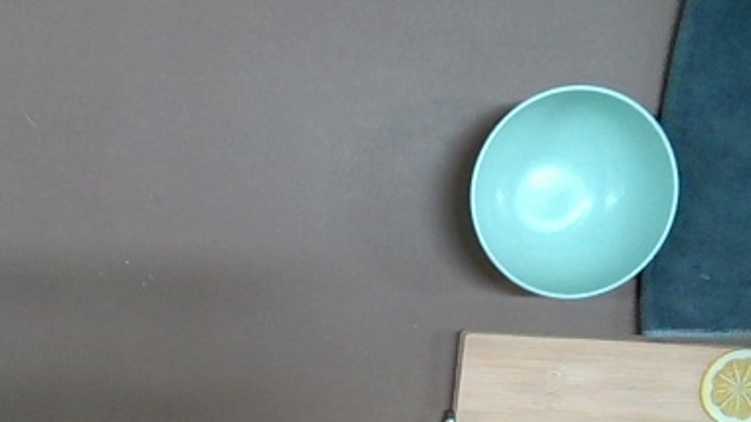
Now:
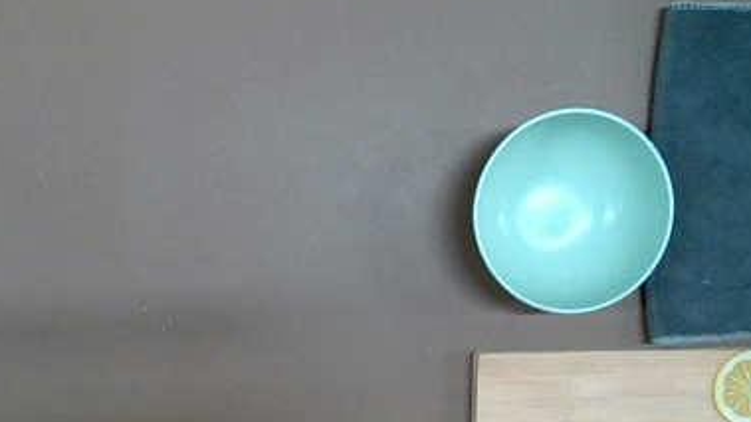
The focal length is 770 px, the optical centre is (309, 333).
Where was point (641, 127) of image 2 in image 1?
[651, 111]
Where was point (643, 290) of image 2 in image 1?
[638, 279]
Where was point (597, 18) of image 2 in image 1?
out of view
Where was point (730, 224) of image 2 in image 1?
[733, 219]
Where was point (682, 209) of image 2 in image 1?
[686, 199]
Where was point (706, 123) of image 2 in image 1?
[719, 112]
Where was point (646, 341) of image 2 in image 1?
[638, 333]
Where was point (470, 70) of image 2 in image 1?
[480, 38]
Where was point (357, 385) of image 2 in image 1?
[339, 356]
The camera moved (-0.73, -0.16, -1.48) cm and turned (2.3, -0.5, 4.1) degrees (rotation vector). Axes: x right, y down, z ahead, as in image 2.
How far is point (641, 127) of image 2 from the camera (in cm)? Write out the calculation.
Same point in image 1: (651, 111)
Lens distortion: small
Without the rotation = (651, 111) rotated by (-2.3, 0.5, -4.1) degrees = (640, 119)
Shift in y = 119 - 127 = -8 px, too small to triangulate
Estimated depth ~ 54.6 cm
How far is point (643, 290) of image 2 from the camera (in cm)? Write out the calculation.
Same point in image 1: (638, 279)
Lens distortion: small
Without the rotation = (638, 279) rotated by (-2.3, 0.5, -4.1) degrees = (641, 286)
Shift in y = 286 - 290 = -4 px, too small to triangulate
Estimated depth ~ 56.3 cm
